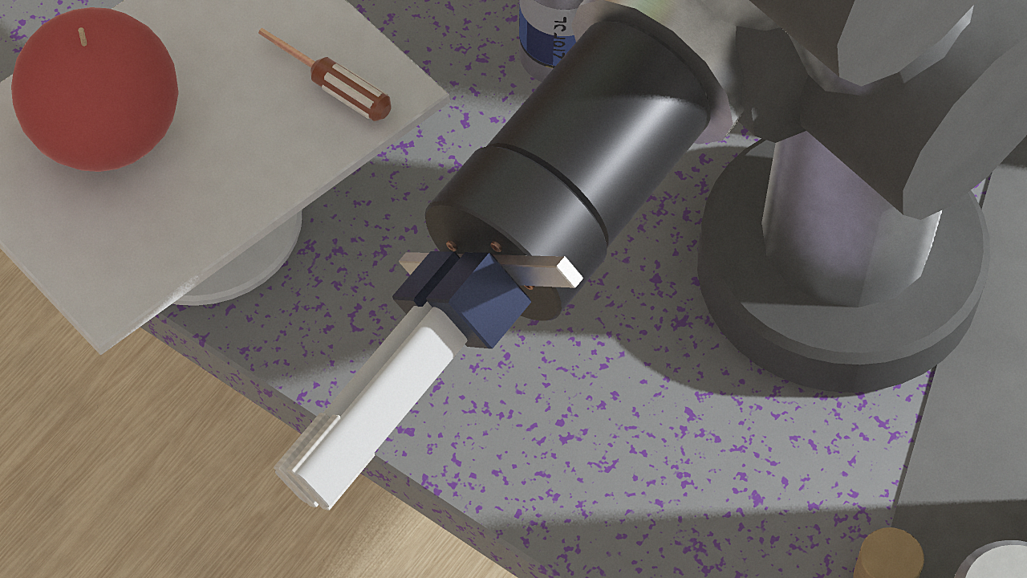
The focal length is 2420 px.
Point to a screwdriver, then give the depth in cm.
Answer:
(341, 83), 113.4 cm

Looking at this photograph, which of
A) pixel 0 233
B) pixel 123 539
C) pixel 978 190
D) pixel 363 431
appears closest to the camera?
pixel 363 431

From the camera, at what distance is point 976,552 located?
97.7cm

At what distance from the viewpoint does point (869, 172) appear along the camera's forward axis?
1012 millimetres

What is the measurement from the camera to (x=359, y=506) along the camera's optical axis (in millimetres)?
2115

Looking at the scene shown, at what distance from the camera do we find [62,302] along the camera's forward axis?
108.7cm

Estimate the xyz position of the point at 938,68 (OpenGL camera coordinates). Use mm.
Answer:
(170, 88, -972)

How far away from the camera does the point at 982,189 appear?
48.29 inches

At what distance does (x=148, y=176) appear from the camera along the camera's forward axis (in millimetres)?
1123

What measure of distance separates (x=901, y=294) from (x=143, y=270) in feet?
1.169

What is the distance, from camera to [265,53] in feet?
3.805

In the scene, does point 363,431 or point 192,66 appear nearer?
point 363,431

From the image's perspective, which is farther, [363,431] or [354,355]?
[354,355]

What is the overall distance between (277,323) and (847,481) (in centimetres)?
28.6

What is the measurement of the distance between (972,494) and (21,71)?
1.572ft

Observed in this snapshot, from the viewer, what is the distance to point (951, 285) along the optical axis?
1154 millimetres

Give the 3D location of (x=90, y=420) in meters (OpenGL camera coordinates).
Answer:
(-0.377, -0.117, -2.157)

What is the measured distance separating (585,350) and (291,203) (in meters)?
0.165
